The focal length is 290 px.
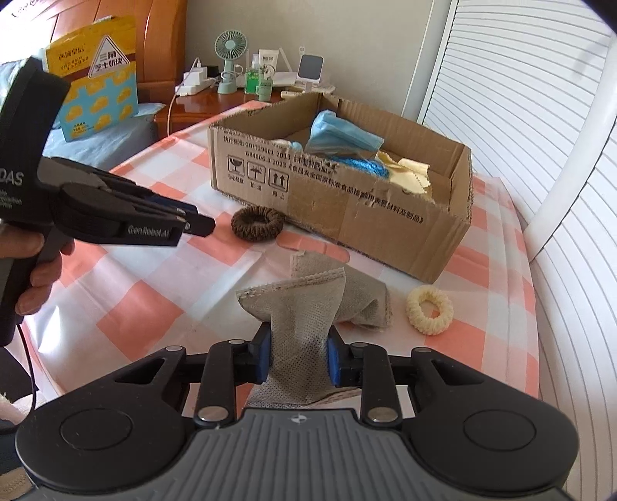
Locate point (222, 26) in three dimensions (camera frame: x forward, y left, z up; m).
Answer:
(0.716, 0.273, 0.825)

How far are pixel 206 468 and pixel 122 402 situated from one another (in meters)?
0.032

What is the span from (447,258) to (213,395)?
0.205 metres

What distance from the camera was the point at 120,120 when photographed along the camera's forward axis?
0.602 meters

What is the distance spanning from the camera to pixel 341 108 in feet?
1.311

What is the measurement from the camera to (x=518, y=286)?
253 millimetres

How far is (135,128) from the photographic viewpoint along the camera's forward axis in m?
0.593

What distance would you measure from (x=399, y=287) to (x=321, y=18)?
3.131 ft

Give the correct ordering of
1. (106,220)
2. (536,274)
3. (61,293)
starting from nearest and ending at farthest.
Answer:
(106,220) < (61,293) < (536,274)

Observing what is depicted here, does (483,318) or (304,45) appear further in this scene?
(304,45)

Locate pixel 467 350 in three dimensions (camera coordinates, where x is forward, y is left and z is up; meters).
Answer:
(0.196, -0.134, -0.070)

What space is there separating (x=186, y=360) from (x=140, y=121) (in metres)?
0.781

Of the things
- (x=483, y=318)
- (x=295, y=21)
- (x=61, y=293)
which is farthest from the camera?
(x=295, y=21)

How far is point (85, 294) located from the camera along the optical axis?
0.622 ft

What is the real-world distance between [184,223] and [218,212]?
0.120 m

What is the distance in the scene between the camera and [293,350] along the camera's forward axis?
0.135 meters

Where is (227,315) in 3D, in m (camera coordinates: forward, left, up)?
(0.200, 0.053, -0.037)

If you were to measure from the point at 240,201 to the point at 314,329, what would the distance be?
0.190 meters

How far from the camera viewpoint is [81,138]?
21.34 inches

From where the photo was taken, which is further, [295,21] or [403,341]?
[295,21]

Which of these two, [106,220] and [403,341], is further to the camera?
[403,341]

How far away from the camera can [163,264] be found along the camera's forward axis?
0.737ft

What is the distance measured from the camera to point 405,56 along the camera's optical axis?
0.765 meters
